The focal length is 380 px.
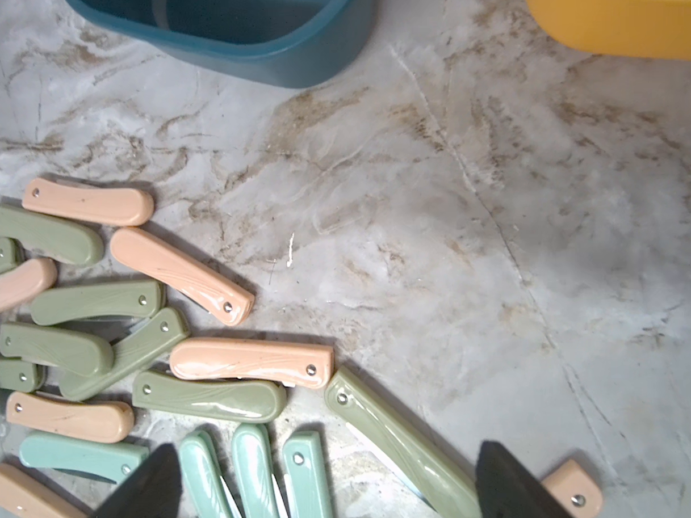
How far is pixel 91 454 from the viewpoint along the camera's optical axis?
9.36 inches

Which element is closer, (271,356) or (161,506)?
(161,506)

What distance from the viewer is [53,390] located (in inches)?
10.07

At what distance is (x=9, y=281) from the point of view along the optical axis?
25.0 centimetres

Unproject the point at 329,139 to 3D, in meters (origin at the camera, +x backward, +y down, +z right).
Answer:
(-0.213, -0.063, -0.010)

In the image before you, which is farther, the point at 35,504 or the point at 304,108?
the point at 35,504

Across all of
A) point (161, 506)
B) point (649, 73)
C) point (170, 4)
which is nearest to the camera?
point (161, 506)

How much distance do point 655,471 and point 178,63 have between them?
0.324 metres

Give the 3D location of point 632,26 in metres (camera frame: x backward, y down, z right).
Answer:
(-0.146, -0.082, 0.107)

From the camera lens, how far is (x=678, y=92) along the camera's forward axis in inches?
7.04

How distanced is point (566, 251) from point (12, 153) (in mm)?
357

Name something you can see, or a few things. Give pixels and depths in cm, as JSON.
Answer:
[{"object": "unsorted knives", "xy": [250, 358], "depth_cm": 21.3}]

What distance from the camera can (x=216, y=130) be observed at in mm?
227

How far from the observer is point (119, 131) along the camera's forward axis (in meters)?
0.241

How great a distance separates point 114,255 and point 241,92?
0.398 ft

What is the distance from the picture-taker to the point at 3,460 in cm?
26.6

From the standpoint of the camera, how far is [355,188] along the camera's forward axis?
210mm
